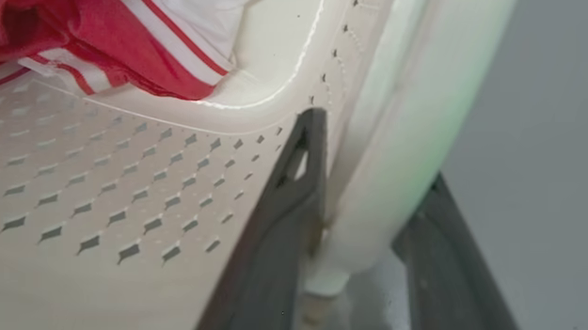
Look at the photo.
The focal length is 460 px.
How far does the camera sit from pixel <504, 100>?
(A) 364 mm
(B) 1049 mm
(C) 617 mm
=> A
i need the depth for pixel <562, 226>
(A) 382 mm
(B) 581 mm
=> A
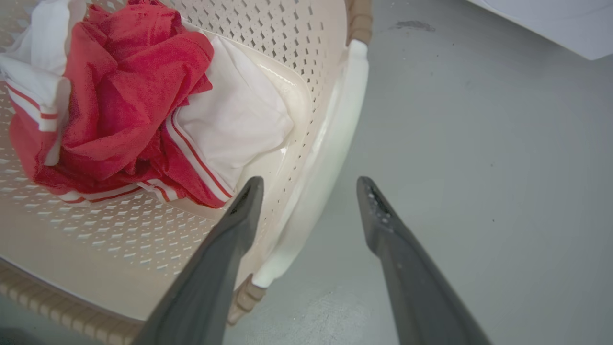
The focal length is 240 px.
How far does the camera sit from pixel <135, 185>?
(A) 162 mm
(B) 229 mm
=> B
i need the depth for pixel <566, 192>
(A) 120 mm
(B) 254 mm
=> B
